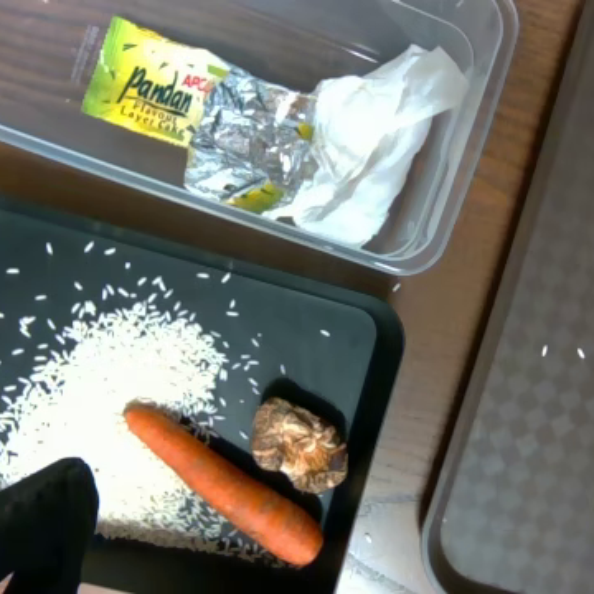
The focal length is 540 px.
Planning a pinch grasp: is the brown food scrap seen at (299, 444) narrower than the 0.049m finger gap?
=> Yes
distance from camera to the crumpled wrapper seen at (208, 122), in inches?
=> 12in
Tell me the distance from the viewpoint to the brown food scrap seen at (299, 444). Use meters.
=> 0.30m
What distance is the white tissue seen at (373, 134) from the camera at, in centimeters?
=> 29cm
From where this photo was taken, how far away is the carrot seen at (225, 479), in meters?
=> 0.30m
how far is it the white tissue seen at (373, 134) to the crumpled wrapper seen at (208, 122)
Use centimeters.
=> 9cm
